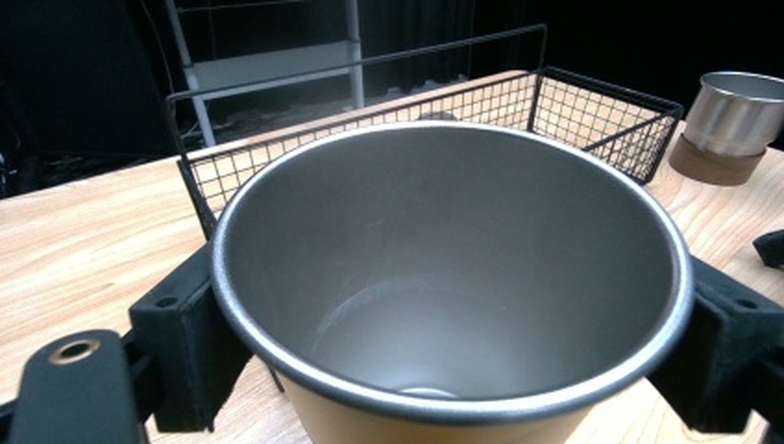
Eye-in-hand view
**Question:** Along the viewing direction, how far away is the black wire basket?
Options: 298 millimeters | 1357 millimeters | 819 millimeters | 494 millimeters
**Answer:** 298 millimeters

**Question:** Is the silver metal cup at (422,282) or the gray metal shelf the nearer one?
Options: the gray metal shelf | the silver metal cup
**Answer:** the silver metal cup

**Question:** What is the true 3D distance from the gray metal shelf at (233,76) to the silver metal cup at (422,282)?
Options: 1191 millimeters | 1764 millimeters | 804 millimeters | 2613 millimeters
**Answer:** 1764 millimeters

